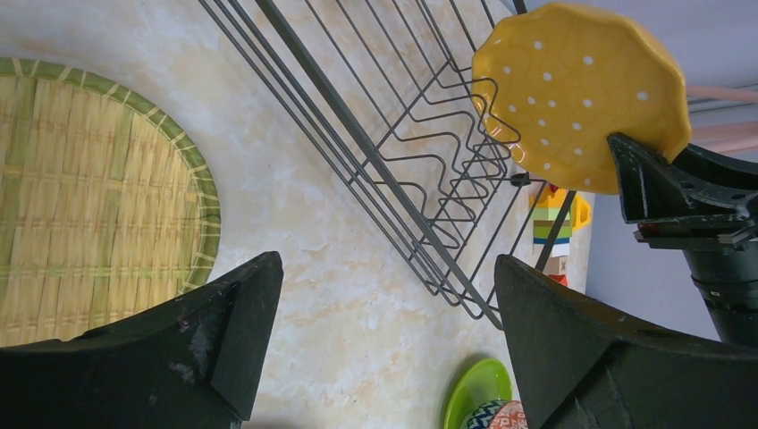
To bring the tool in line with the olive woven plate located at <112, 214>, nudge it left.
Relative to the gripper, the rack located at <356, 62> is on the left.
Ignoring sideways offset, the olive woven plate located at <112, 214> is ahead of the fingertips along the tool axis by 73 millimetres.
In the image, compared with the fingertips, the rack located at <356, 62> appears higher.
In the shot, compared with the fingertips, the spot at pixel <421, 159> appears higher.
